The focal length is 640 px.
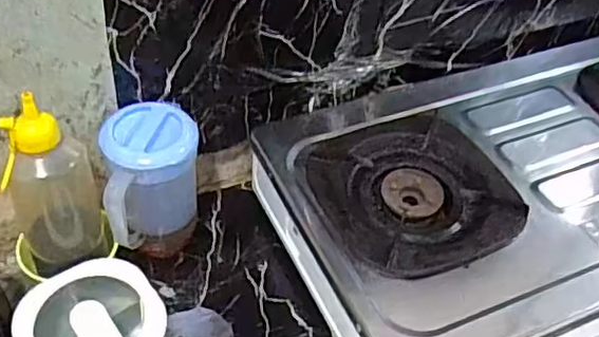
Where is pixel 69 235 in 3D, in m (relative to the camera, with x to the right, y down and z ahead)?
(-0.256, 0.074, 0.710)

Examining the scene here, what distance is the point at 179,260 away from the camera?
81.0 centimetres

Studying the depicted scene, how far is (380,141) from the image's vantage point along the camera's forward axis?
789 millimetres

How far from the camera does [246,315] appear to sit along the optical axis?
76.2 centimetres

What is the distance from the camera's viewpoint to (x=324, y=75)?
84.4cm

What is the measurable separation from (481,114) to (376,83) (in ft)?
0.495

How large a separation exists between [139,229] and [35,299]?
143 millimetres

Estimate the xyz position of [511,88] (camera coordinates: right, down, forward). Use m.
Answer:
(0.290, -0.110, 0.879)

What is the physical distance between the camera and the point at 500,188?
74.7 cm

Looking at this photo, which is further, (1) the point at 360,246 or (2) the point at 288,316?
(2) the point at 288,316

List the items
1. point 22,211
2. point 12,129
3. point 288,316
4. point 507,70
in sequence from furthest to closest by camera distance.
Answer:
1. point 507,70
2. point 288,316
3. point 22,211
4. point 12,129

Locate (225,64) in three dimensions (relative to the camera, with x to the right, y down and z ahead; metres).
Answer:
(-0.087, -0.122, 0.756)

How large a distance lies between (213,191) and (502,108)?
40.6 cm

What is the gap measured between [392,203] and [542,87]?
1.044 ft

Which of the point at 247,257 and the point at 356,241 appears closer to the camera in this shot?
the point at 356,241

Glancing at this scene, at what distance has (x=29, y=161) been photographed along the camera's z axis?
633 mm

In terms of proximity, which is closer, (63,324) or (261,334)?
(63,324)

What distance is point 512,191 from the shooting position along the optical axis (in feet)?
2.441

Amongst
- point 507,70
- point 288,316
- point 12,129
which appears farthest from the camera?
point 507,70

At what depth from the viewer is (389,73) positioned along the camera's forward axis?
0.897m

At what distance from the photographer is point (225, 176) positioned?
35.18 inches

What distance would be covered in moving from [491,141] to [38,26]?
543 mm

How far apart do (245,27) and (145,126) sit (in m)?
0.161
